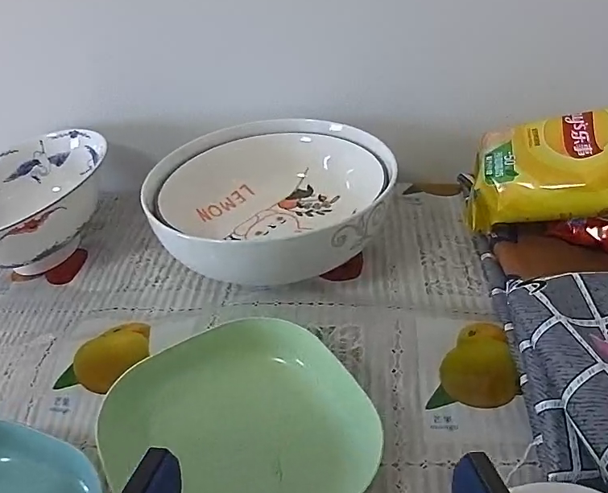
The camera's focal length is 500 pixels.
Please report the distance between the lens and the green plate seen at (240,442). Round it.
I'd estimate 27 cm.
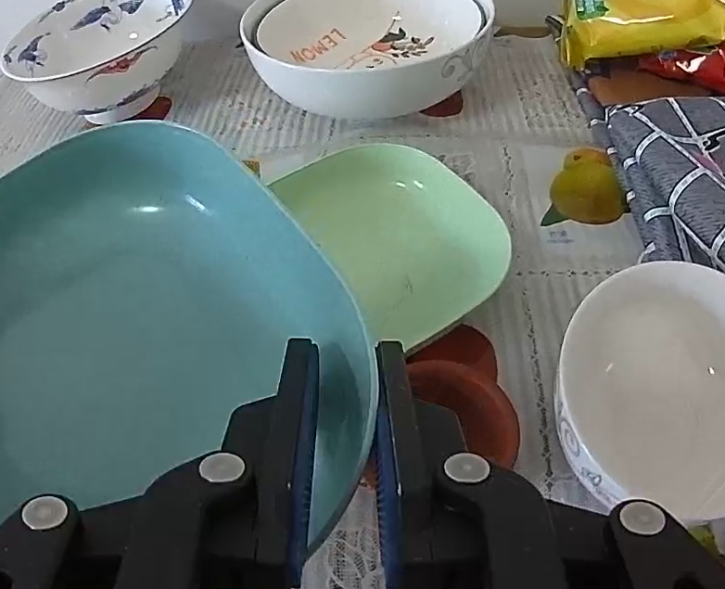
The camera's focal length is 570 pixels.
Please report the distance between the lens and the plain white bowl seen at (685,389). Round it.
I'd estimate 26 cm.
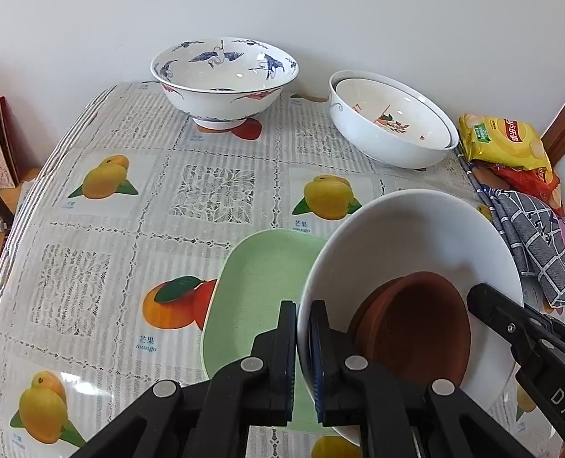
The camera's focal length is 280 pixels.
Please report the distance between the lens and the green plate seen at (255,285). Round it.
I'd estimate 21 cm.
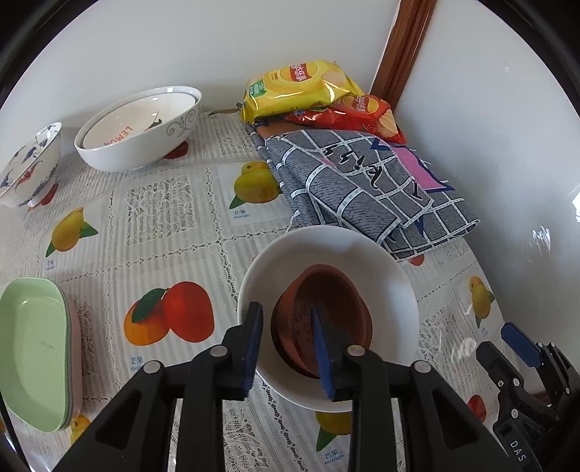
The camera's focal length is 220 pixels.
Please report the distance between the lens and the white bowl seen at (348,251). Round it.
I'd estimate 16 cm.
